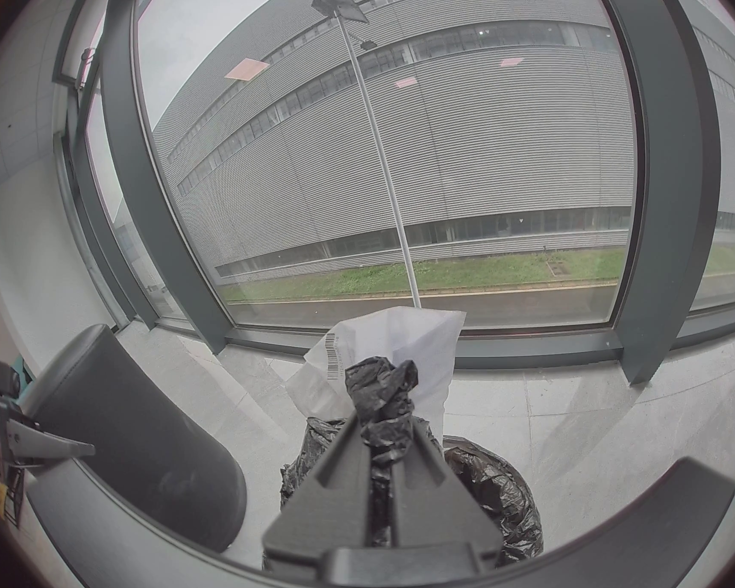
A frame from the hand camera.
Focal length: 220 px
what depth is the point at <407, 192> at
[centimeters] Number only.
41.9
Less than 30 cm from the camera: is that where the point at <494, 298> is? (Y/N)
N
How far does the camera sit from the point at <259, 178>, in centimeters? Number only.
51.2
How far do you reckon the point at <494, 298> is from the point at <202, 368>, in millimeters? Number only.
1140
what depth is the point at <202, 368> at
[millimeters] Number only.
836
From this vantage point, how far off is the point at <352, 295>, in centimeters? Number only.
62.4
